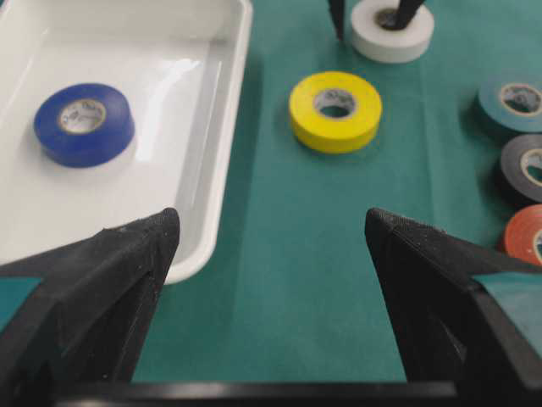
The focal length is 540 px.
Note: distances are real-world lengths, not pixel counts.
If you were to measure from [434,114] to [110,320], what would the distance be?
0.39m

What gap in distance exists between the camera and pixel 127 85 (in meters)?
0.48

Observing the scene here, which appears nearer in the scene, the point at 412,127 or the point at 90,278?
the point at 90,278

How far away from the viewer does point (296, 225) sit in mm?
396

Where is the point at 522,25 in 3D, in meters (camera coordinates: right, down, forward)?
(0.254, -0.171, 0.524)

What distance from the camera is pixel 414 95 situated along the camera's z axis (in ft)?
1.54

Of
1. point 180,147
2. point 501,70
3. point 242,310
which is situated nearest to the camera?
point 242,310

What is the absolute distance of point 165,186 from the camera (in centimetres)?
41.4

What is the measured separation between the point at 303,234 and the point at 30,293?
0.996ft

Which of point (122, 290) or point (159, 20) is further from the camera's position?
point (159, 20)

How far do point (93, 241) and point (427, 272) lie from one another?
0.250 feet

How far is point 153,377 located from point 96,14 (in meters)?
0.34

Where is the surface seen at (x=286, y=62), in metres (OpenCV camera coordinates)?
(0.022, -0.126, 0.495)

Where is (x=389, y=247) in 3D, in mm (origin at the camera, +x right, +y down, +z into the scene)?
(32, 12, 136)

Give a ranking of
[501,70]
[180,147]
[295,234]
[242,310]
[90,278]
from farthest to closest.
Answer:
1. [501,70]
2. [180,147]
3. [295,234]
4. [242,310]
5. [90,278]

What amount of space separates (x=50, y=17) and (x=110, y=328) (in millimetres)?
453

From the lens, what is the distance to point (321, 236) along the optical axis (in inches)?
15.35

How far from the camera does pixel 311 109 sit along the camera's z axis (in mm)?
436

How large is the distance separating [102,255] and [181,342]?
9.50 inches

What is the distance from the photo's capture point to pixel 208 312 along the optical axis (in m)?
0.36

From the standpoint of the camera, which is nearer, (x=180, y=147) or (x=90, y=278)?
(x=90, y=278)

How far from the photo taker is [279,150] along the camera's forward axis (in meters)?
0.44

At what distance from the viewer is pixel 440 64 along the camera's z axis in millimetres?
493
